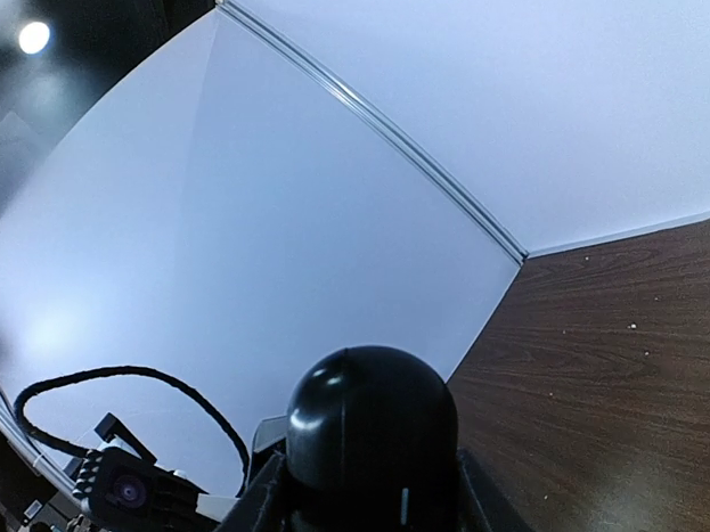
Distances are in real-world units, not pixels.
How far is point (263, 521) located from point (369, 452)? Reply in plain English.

I'd say 1.0 inches.

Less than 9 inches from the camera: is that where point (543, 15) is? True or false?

false

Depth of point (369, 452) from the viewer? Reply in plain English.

I'd estimate 2.9 inches.

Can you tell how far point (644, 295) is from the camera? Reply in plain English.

I'd estimate 16.3 inches.

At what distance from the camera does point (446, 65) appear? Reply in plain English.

It's roughly 22.6 inches from the lens.

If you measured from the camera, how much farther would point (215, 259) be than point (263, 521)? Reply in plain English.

Something like 25.0 inches.

